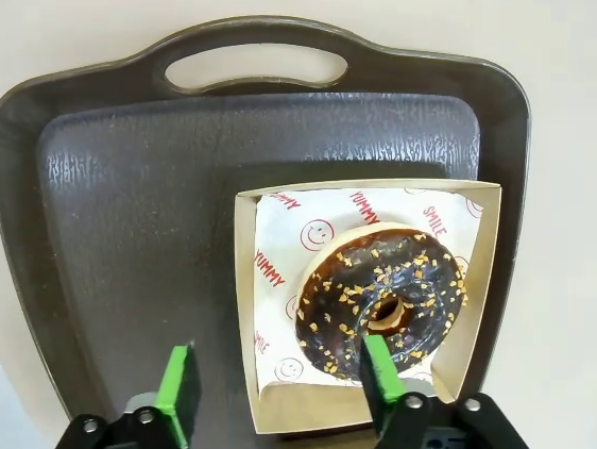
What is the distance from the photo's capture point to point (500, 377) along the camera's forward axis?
0.278m

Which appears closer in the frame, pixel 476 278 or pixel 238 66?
pixel 238 66

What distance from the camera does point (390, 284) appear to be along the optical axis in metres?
0.182

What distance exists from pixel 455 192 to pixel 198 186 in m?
0.134

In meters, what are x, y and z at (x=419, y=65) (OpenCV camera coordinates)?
(0.060, -0.079, 0.176)

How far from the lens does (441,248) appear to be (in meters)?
0.186

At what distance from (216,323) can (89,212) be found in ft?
0.322

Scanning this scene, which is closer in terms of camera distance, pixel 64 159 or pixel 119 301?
pixel 64 159

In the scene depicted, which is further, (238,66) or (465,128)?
(465,128)

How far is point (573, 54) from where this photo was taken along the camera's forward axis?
20.1 centimetres

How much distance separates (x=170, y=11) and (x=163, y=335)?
185mm

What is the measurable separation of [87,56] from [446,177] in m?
0.209

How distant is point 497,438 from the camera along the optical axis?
8.6 centimetres

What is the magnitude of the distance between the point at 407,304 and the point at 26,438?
1.096 ft

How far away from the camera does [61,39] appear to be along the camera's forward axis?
16.2 centimetres

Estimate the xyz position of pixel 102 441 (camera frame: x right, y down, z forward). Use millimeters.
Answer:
(-50, 55, 79)

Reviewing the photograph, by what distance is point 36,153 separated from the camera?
17.4 centimetres

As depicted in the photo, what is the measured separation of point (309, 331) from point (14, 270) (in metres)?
0.165

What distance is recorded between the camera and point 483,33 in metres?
0.191

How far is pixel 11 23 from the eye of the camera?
0.152 metres

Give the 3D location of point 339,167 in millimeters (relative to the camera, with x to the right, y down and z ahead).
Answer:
(22, -30, 203)
